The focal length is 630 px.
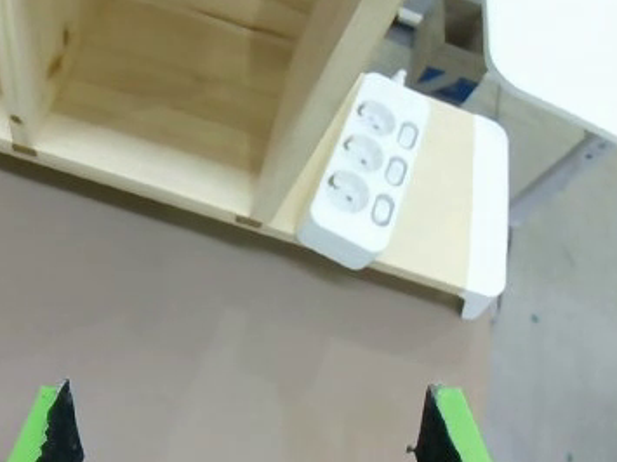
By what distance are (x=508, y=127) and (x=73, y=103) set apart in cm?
183.0

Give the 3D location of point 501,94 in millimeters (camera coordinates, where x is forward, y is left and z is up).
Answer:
(2130, -688, 474)

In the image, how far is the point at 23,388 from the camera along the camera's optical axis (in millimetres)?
450

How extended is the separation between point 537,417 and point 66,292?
58.41 inches

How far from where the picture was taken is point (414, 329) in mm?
578

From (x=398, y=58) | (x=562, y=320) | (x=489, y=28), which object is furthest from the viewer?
(x=398, y=58)

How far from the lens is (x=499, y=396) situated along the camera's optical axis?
1.613 m

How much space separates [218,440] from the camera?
0.483 metres

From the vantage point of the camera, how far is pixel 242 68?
21.62 inches

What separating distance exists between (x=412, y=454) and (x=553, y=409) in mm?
1315

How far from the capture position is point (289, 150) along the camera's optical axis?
40.8 cm

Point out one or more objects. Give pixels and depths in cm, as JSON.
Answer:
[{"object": "white strip", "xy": [365, 176], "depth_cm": 52.0}]

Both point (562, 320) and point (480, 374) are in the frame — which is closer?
point (480, 374)

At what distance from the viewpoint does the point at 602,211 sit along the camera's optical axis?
204.2 centimetres

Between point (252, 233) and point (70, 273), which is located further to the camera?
point (252, 233)

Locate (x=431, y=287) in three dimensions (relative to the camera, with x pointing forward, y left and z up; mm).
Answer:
(602, -120, -54)

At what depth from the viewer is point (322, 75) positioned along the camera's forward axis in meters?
0.337

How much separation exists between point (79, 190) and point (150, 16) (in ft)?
0.565
